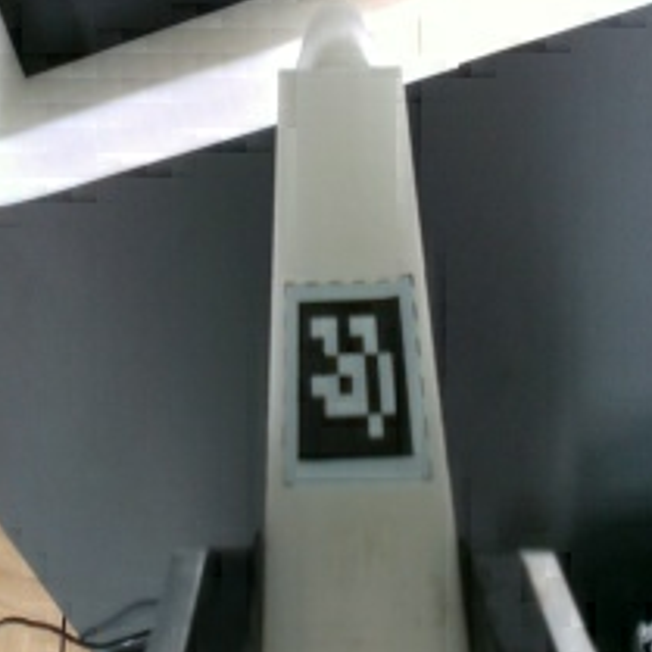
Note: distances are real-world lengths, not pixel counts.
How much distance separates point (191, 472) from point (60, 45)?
0.20 meters

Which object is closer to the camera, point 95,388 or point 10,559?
point 95,388

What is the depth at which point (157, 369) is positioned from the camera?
328mm

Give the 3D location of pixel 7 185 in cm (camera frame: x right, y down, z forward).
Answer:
(-14.7, -3.7, 22.9)

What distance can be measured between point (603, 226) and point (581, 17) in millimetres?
106

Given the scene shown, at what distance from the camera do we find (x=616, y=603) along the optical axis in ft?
1.53

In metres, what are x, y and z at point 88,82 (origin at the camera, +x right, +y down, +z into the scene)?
(-0.107, -0.062, 0.224)

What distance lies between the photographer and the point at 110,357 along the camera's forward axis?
1.057 ft

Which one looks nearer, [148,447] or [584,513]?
[148,447]

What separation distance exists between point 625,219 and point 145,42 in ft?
0.86

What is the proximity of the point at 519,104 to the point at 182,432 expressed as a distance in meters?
0.25

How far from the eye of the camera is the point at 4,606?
199.1cm

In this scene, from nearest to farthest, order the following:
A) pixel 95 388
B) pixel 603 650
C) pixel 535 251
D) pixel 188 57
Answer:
pixel 188 57
pixel 535 251
pixel 95 388
pixel 603 650

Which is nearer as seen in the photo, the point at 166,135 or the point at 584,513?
the point at 166,135

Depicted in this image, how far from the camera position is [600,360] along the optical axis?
0.33m

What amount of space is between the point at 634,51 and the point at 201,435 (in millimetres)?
293

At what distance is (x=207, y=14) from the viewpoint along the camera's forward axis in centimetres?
22.9

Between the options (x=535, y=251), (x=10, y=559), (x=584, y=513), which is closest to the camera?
(x=535, y=251)

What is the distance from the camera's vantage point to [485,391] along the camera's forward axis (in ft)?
1.12

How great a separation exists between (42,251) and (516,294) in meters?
0.28

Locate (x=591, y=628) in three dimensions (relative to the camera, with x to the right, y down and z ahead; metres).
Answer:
(0.260, 0.167, 0.486)

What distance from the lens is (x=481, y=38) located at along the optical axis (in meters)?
0.20

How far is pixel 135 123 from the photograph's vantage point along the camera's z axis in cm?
21.8
